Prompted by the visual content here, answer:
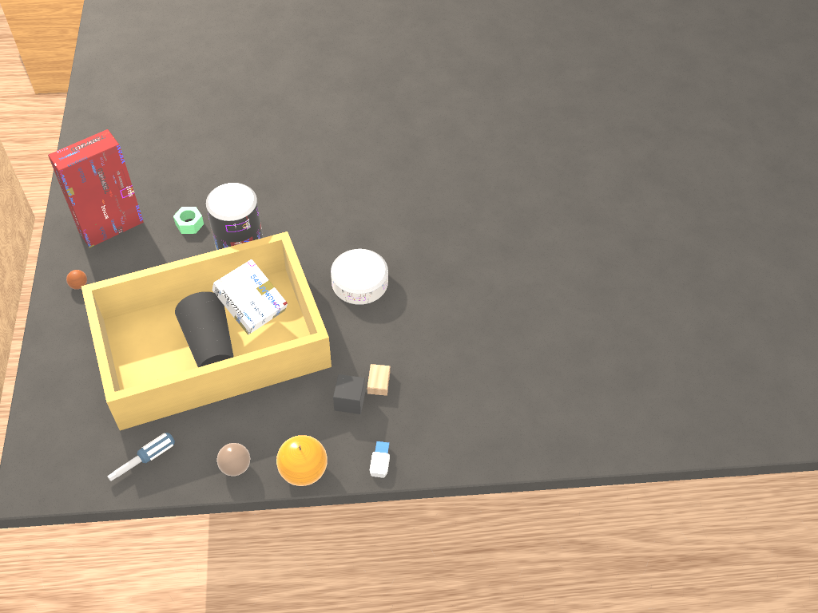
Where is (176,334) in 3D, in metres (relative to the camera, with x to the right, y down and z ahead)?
(-0.335, 0.041, 1.389)

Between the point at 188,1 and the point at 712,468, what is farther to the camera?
the point at 188,1

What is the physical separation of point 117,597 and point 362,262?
0.92 meters

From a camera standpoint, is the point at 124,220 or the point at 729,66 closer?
the point at 124,220

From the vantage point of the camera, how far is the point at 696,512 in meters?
2.00

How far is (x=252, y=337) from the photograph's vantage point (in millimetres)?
1389

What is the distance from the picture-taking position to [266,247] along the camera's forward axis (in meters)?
1.40

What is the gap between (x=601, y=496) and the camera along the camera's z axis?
202.1 cm

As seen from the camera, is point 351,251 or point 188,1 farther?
point 188,1

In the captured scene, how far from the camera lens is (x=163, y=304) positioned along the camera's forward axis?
1420 millimetres

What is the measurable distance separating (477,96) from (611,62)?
0.27 meters

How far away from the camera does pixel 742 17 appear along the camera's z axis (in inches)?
72.74

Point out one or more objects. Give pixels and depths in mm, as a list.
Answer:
- ball (76, 279): 1416 mm

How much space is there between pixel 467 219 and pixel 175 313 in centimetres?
48.2

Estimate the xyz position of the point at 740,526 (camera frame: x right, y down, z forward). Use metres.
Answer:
(0.686, 0.455, 1.987)

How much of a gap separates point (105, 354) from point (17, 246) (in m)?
1.16

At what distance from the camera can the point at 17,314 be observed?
2.27m

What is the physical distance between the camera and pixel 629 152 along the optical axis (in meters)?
1.63
